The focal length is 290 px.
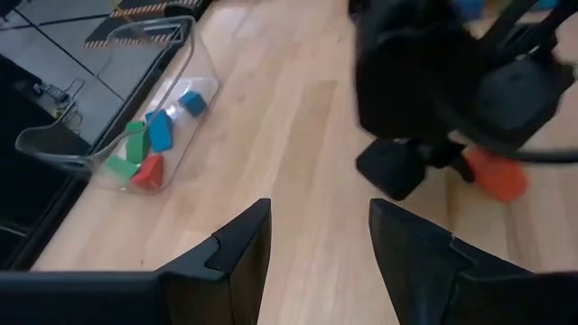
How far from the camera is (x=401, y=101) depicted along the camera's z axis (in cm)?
14.9

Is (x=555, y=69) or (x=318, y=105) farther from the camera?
(x=318, y=105)

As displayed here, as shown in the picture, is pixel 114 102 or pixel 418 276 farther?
pixel 114 102

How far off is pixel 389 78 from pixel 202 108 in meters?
0.378

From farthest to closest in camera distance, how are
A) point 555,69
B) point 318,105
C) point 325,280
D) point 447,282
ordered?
1. point 318,105
2. point 325,280
3. point 555,69
4. point 447,282

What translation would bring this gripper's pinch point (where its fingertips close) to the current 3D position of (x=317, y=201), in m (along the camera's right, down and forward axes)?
(0.019, 0.021, 0.217)

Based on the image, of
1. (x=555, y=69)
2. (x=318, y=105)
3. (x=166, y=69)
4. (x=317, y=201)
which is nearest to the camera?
(x=555, y=69)

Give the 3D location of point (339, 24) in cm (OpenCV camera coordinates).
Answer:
(8.2, -24.4, 50.4)

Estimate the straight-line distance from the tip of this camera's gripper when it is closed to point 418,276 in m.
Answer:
0.044

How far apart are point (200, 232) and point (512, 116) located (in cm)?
31.3

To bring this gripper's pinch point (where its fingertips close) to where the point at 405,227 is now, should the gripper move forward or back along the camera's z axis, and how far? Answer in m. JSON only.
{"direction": "back", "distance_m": 0.030}

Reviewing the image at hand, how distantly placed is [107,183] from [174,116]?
0.141 m

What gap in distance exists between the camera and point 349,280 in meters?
0.271

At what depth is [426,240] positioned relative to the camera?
0.072 meters

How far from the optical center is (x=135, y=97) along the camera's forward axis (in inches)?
20.41

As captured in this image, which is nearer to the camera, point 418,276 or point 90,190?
point 418,276

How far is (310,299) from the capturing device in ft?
0.890

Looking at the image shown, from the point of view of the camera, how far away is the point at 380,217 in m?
0.091

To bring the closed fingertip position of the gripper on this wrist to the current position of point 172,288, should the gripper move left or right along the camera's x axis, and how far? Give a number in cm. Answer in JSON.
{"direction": "left", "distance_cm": 2.5}

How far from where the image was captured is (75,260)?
0.368m

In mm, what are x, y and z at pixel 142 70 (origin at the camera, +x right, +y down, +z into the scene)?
(-279, -178, 544)

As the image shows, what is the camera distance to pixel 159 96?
0.523m

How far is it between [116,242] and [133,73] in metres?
0.315

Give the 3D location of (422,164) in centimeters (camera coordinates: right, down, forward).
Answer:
(10.9, -0.1, 24.3)

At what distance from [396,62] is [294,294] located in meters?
0.226

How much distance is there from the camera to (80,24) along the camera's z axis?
11.036ft

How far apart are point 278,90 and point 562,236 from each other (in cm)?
36.6
